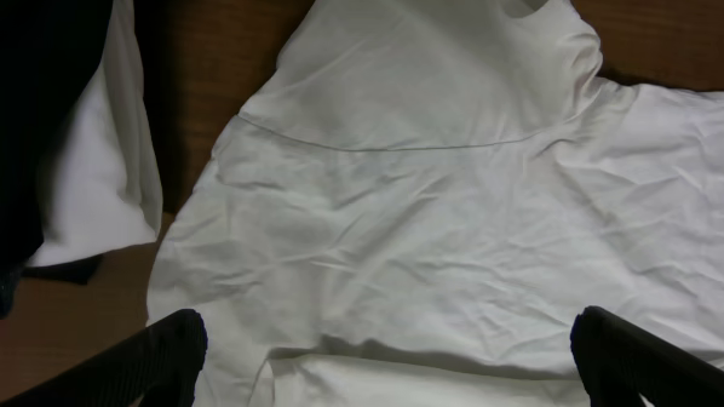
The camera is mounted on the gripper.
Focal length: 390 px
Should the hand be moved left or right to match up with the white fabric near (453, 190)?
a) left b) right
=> b
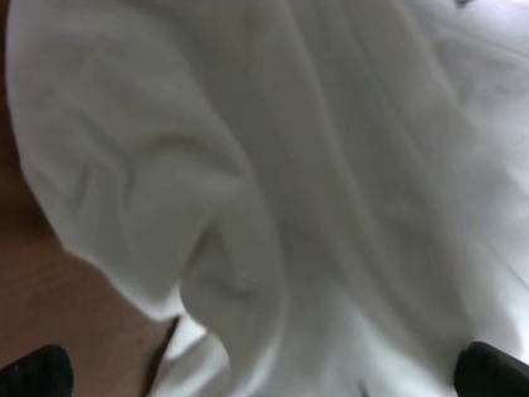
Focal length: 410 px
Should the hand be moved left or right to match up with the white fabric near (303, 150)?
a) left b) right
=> b
